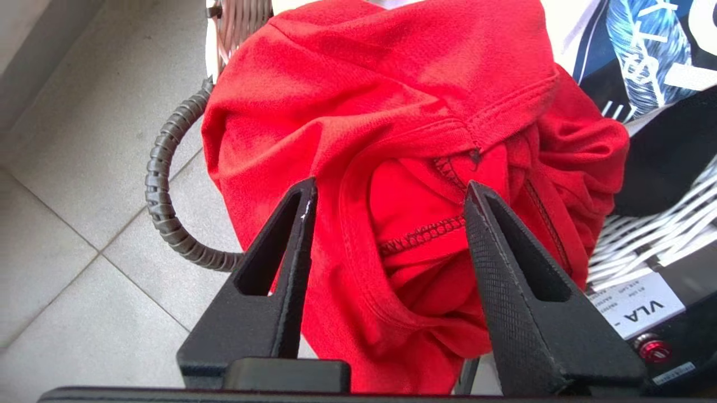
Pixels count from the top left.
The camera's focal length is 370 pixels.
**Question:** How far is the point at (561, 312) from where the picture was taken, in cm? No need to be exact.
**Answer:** It's 8cm away.

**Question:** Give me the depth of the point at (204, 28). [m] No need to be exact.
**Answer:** Looks like 0.54m.

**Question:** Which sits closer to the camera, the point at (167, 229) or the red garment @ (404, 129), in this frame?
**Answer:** The red garment @ (404, 129) is closer.

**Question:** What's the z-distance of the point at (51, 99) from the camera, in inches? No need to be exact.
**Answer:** 23in, roughly.

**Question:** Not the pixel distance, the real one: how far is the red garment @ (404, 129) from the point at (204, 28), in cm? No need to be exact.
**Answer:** They're about 52cm apart.

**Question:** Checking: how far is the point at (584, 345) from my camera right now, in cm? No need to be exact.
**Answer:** Roughly 7cm.

